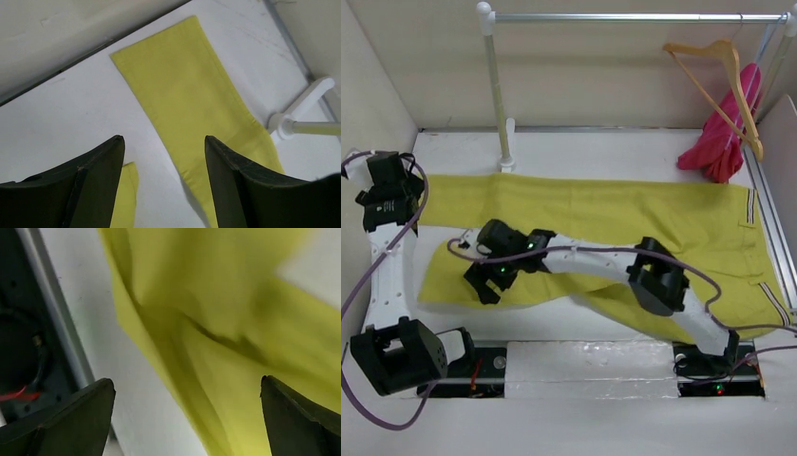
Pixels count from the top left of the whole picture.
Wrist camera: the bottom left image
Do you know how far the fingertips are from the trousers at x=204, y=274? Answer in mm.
76 millimeters
